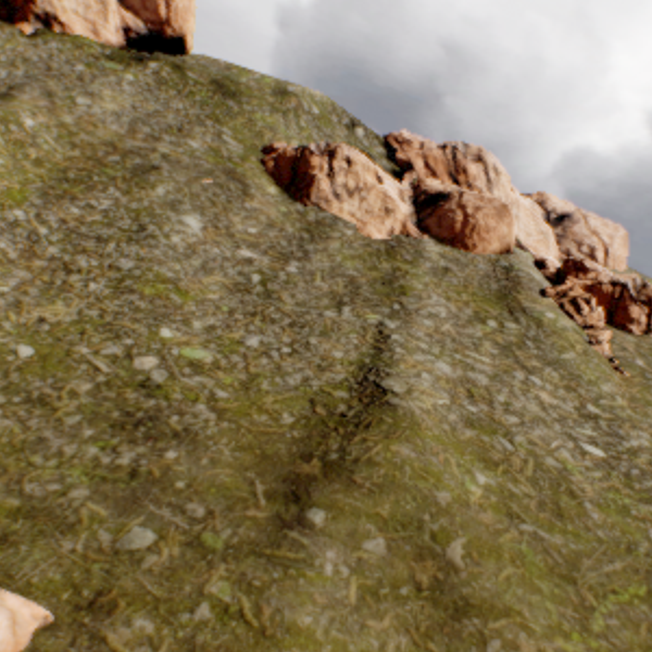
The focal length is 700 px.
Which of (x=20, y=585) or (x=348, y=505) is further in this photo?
(x=348, y=505)

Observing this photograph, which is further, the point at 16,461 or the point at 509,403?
the point at 509,403

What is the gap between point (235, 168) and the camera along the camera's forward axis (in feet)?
213

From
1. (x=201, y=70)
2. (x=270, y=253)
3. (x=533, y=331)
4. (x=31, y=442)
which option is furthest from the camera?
(x=201, y=70)

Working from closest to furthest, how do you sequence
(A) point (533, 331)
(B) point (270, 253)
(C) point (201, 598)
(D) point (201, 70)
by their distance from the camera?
(C) point (201, 598) < (A) point (533, 331) < (B) point (270, 253) < (D) point (201, 70)

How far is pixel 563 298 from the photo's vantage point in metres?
54.7

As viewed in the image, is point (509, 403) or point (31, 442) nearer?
point (31, 442)

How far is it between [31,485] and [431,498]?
16039mm

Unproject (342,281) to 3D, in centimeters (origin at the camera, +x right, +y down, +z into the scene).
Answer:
(155, -313, 5075)

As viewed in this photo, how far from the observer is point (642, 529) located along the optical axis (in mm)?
31048

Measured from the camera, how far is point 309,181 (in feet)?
213

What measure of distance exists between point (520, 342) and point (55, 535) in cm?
3135

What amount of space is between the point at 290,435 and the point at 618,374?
2689cm

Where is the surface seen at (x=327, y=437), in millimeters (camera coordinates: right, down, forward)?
(290, 5407, 33527)

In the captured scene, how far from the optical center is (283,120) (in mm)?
79560

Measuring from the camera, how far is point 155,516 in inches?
1105

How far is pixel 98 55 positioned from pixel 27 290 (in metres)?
44.2

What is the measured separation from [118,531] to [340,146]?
48.6m

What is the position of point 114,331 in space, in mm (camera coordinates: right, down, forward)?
(-11196, 387, 40533)

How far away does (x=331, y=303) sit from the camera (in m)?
47.5

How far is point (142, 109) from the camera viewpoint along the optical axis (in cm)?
7077

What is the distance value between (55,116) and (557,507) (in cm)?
5242

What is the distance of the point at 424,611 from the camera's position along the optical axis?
24.4 metres
